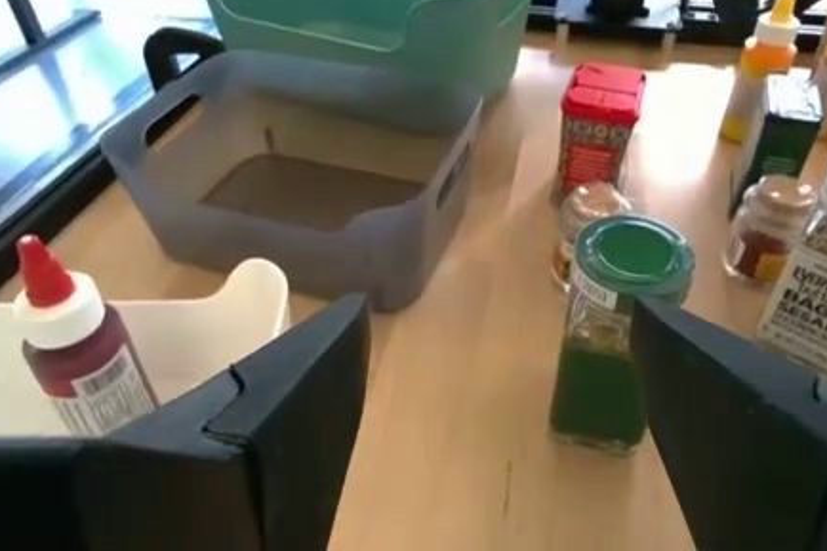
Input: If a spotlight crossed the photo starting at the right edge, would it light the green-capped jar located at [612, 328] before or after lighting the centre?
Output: Before
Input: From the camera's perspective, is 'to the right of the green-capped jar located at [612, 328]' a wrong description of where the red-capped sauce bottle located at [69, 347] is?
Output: Yes
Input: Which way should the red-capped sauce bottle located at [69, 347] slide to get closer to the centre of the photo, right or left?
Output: Right
